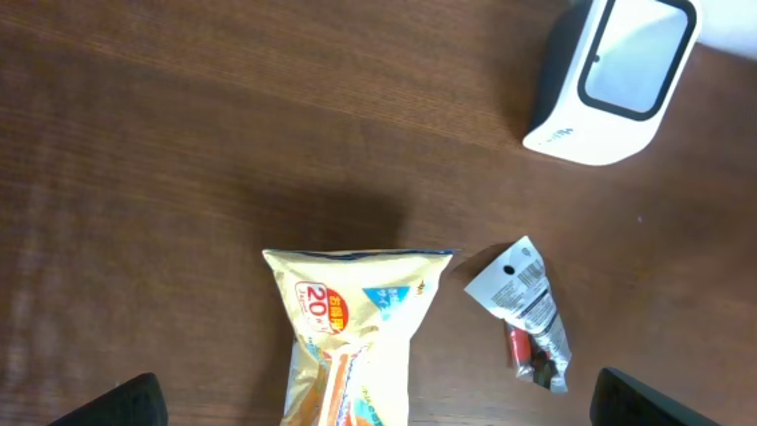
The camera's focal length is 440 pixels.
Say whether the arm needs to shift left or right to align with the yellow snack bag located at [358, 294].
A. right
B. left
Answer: B
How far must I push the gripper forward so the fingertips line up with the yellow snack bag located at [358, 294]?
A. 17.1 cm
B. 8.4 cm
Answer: A
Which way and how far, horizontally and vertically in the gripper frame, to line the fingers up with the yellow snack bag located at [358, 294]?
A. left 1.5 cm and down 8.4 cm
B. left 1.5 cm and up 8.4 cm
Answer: A
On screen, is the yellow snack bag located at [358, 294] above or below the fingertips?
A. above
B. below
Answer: A
